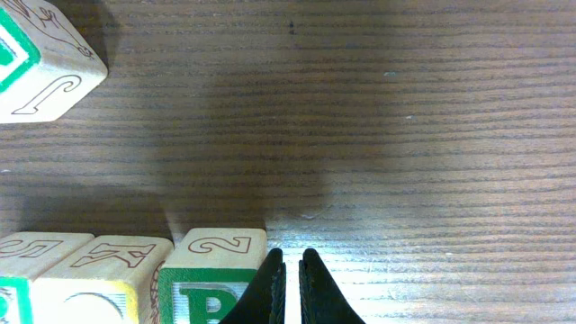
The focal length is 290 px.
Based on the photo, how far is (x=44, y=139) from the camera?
0.106m

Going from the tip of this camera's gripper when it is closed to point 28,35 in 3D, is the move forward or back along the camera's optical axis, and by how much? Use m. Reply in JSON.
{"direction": "back", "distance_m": 0.022}

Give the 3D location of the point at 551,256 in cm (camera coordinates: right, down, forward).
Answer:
(10.8, 3.9, 11.9)

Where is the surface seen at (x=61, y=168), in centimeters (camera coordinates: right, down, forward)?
(-8.5, 0.2, 10.8)

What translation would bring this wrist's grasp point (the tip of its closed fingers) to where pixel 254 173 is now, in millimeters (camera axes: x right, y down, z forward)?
(-12, -30, 15)

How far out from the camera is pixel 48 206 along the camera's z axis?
0.110 meters

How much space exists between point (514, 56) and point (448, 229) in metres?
0.069

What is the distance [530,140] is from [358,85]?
7.0cm

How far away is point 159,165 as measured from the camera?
4.26 inches

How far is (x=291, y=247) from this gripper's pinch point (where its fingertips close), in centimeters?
2.0

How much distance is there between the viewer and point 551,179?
4.47 inches

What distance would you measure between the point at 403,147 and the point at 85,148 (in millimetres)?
118

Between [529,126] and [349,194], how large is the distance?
73 mm

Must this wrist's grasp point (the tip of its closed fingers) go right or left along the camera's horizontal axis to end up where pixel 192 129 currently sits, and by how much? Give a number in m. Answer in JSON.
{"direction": "left", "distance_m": 0.035}

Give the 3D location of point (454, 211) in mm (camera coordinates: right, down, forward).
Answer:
(65, 20, 115)

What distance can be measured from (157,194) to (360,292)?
0.089 metres

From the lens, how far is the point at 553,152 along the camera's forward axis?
0.112 m

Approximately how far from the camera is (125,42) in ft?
0.330

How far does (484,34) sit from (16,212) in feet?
0.609

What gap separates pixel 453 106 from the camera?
0.353 feet

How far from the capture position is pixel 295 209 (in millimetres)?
113

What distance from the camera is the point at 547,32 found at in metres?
0.104
